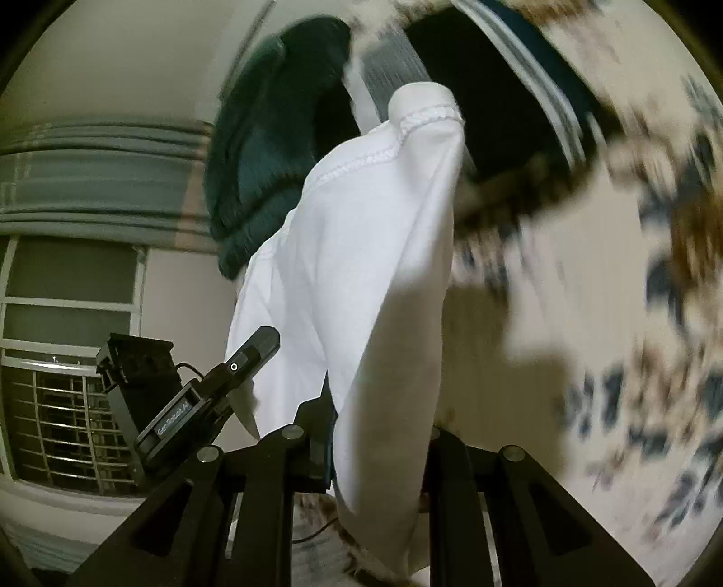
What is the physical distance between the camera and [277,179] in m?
0.467

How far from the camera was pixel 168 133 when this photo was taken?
119.5 centimetres

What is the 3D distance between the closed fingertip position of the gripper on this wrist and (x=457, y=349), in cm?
15.7

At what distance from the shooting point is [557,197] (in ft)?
0.557

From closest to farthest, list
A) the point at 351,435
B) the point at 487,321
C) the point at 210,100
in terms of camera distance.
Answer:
the point at 351,435 < the point at 487,321 < the point at 210,100

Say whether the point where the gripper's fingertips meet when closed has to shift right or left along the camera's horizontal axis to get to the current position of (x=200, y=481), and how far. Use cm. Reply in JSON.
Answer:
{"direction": "left", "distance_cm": 4.1}

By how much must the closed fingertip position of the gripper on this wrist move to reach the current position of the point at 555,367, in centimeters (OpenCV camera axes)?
(15.3, 1.1, 4.4)

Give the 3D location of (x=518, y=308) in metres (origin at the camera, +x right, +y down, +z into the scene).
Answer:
(0.135, 0.002, 0.206)

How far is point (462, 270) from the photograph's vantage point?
0.253m

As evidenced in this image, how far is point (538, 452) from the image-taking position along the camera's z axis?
172 mm

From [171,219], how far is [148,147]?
1.846 feet

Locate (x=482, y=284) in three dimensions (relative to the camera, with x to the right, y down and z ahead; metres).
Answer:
(0.114, -0.020, 0.235)

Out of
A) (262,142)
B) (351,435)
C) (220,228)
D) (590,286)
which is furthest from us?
(220,228)

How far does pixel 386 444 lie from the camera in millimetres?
68

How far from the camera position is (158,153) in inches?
45.88

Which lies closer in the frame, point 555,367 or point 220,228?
point 555,367

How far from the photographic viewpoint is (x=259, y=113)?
1.594 ft

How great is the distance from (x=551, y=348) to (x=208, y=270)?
155.2 centimetres

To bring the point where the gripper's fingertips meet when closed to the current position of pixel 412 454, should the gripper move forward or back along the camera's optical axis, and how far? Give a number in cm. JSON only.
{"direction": "back", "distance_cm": 6.0}

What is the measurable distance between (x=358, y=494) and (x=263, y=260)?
17.5 centimetres

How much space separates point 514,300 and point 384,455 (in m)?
0.194

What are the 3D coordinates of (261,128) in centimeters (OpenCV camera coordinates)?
(-20.5, -38.3, 48.2)

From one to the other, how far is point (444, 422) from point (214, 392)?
0.216 metres

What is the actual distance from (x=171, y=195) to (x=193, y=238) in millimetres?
307

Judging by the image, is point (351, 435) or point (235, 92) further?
point (235, 92)

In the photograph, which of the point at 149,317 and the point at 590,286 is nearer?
the point at 590,286

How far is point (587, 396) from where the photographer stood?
0.145 meters
